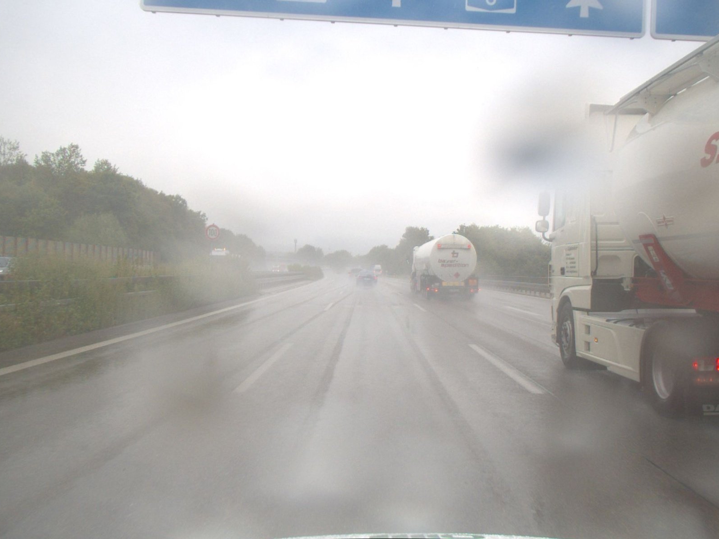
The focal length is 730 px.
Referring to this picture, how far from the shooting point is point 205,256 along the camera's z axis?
3593 cm

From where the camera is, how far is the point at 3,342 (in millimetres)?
12557

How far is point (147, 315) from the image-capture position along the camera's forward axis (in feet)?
67.9

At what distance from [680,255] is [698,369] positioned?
190 cm

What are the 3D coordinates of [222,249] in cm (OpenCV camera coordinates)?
(-675, -95, 3601)

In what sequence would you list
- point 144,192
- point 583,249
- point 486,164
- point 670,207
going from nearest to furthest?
1. point 670,207
2. point 583,249
3. point 486,164
4. point 144,192

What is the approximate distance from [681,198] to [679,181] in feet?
0.56

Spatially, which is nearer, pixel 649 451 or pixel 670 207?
pixel 649 451

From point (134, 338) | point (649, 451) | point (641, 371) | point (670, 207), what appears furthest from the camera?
point (134, 338)

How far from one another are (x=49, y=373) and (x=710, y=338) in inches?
486

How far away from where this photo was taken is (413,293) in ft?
118

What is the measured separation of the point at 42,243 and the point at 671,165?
16.7 metres

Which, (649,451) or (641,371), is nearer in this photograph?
(649,451)

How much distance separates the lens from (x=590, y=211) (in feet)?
34.5

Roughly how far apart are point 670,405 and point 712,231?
1688mm

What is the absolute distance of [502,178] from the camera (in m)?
14.9

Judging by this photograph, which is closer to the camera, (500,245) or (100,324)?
(100,324)

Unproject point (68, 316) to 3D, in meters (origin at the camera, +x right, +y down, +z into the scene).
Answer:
(-5.87, 0.91, 14.88)

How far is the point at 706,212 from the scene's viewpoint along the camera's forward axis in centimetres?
698

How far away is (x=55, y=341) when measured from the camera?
14704mm

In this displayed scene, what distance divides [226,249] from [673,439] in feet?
102

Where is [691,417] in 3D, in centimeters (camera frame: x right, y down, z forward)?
(300, 128, 644)

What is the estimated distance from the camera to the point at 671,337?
7622 millimetres
